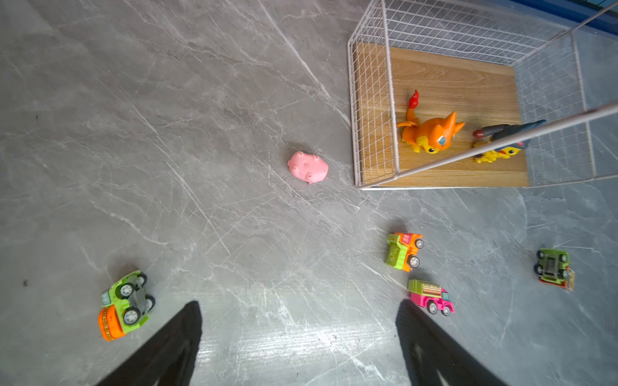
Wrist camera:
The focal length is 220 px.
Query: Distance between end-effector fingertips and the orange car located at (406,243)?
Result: around 21.9 centimeters
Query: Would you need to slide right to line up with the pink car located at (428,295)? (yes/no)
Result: yes
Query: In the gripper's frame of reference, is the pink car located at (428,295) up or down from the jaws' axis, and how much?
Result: down by 14.3 centimeters
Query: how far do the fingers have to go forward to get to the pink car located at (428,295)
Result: around 12.2 centimeters
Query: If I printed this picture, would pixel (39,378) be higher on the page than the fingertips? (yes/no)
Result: no
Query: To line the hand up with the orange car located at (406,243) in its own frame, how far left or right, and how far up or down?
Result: right by 13.4 centimeters, then down by 8.9 centimeters
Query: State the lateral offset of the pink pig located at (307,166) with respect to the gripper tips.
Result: right by 1.0 centimeters
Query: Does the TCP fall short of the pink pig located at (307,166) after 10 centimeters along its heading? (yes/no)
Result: yes
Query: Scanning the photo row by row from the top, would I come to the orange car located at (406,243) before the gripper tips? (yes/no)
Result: yes
